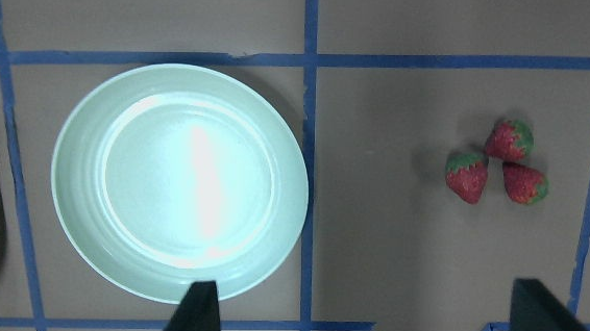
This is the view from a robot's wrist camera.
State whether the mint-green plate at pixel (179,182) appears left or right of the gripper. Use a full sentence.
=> Measured against the claw, the mint-green plate at pixel (179,182) lies left.
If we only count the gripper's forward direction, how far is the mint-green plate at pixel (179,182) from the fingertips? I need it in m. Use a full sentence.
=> In the pointing direction, the distance still to close between the jaws and the mint-green plate at pixel (179,182) is 0.237 m.
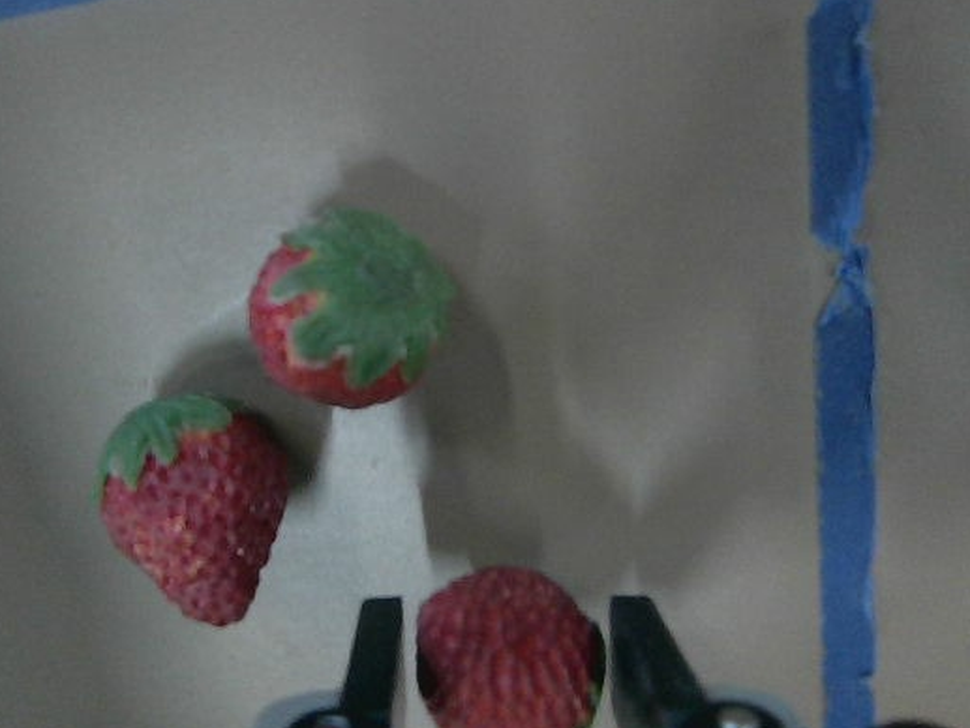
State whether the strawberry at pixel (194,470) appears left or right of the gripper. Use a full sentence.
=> Measured against the claw, the strawberry at pixel (194,470) lies left.
